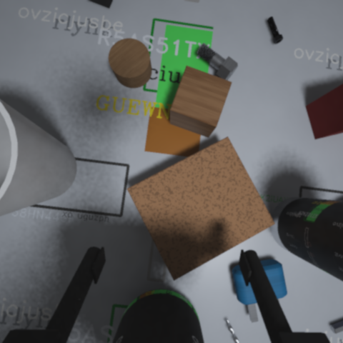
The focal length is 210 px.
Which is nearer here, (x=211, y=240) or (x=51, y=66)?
(x=211, y=240)

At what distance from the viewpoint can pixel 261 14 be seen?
8.77 inches

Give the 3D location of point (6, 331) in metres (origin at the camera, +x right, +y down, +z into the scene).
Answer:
(-0.148, 0.145, 0.201)

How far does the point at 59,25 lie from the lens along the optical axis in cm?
22.2

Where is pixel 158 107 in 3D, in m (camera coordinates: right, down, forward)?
(-0.012, -0.064, 0.216)

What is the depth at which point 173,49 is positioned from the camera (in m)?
0.220

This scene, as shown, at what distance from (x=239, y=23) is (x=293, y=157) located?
0.490 ft

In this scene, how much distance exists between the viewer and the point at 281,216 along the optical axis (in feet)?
0.620

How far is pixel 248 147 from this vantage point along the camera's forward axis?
0.212m

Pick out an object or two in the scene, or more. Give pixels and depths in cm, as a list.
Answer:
- bolt [218, 61]: 20.4 cm
- cylinder [131, 63]: 19.7 cm
- plug [246, 292]: 18.5 cm
- box [200, 207]: 17.9 cm
- cube [199, 101]: 17.4 cm

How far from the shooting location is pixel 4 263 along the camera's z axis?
20.5cm

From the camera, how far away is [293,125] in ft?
0.702

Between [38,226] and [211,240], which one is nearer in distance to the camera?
[211,240]

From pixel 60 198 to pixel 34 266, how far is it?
0.218ft

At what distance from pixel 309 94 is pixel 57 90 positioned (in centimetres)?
25.5

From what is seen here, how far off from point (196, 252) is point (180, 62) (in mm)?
183

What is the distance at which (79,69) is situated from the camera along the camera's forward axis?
219 millimetres
